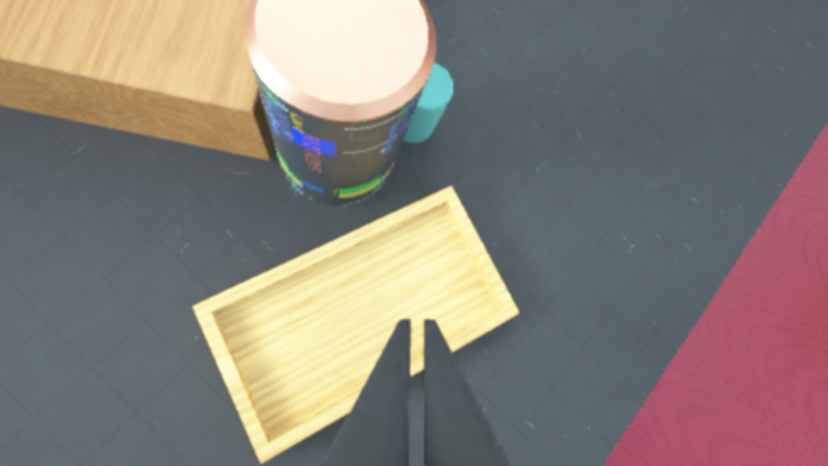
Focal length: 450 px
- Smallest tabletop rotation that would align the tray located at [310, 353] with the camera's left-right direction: 28°
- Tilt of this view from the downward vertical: 15°
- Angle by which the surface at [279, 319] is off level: 0°
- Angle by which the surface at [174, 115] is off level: 90°
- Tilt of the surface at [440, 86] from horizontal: 0°
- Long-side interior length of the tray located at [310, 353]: 0.136m
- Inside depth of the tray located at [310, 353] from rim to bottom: 0.009m
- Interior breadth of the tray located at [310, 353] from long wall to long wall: 0.068m
